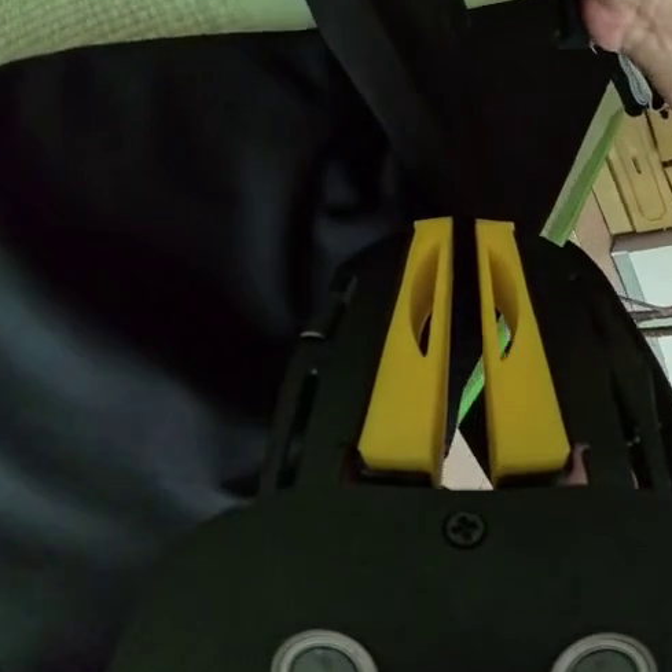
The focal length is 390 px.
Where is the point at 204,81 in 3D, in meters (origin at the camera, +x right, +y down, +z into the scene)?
(-0.073, -0.115, 0.162)

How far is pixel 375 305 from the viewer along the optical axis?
0.310ft

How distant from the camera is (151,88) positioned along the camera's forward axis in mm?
157

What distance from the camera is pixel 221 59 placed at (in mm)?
163

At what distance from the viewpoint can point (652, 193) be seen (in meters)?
1.098

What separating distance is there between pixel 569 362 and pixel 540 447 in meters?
0.021

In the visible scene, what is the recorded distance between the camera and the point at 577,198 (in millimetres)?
323

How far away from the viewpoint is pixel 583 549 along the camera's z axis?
1.77 inches

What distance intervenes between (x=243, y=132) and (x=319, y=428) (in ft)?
0.500

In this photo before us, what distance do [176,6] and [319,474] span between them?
0.216 m

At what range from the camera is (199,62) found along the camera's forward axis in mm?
159

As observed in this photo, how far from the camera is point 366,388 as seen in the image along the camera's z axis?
0.265 ft

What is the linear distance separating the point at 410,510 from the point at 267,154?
16.9 cm

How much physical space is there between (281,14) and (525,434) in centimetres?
23.7

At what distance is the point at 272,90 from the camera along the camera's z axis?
173mm

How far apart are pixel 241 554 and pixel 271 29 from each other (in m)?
0.232

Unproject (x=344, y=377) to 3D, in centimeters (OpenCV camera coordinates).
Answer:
(0.2, 0.9, 8.4)

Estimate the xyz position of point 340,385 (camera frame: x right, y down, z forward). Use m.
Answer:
(0.001, 0.010, 0.083)
